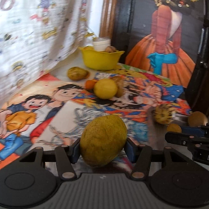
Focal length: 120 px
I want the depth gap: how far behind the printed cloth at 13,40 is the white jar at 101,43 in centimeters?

31.4 cm

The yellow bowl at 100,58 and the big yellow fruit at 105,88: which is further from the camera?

the yellow bowl

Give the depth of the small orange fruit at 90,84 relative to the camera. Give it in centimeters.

35.2 cm

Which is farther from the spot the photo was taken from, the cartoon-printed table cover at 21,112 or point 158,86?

point 158,86

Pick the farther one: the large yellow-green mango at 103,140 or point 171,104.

point 171,104

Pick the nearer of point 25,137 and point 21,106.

point 25,137

